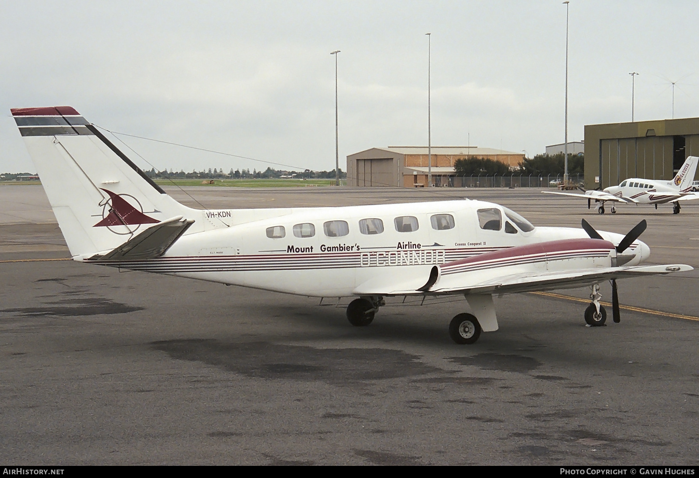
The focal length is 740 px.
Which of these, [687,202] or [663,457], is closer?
[663,457]

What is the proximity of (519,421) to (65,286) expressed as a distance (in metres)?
15.7

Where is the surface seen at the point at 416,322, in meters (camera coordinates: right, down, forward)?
(1.38, 1.72, 15.28)

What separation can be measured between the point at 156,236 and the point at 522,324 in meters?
7.44

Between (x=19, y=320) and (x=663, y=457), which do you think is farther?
(x=19, y=320)

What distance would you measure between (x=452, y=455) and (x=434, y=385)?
112 inches

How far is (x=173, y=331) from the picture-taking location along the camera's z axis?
14.3 metres

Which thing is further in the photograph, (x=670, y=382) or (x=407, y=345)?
(x=407, y=345)

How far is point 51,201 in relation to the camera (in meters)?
13.3

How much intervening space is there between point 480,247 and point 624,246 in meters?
2.72

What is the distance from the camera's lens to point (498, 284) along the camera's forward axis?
12352mm

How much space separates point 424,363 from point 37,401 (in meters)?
5.61

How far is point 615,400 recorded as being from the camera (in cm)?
948

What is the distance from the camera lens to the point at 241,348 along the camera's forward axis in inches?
505

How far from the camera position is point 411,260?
1428cm

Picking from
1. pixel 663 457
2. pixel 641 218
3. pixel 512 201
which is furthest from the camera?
pixel 512 201

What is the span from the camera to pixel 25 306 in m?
17.2

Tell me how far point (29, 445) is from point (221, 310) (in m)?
9.17

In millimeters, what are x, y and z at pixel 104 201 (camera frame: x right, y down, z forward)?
(-4492, -688, 13602)

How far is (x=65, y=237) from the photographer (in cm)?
1363

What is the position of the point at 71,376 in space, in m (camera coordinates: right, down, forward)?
(-4.05, 2.00, 10.80)

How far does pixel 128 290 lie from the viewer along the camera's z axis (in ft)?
65.5

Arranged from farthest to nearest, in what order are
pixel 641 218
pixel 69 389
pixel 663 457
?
pixel 641 218, pixel 69 389, pixel 663 457
